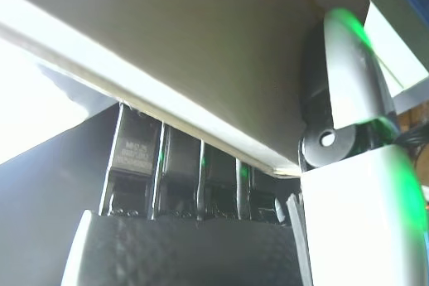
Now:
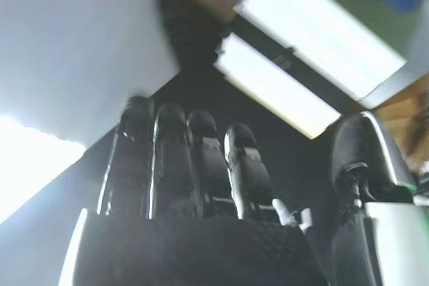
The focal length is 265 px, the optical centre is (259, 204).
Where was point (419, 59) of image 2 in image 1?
[425, 85]
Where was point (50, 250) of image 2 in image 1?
[29, 216]
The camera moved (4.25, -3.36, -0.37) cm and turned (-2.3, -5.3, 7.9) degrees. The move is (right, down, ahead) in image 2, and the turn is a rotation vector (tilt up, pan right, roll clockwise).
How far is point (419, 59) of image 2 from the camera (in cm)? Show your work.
Same point in image 1: (425, 85)
Lens distortion: too large to triangulate
Depth ≈ 46.2 cm
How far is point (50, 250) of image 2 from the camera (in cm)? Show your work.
Same point in image 1: (29, 216)
Lens distortion: too large to triangulate
Depth ≈ 48.4 cm
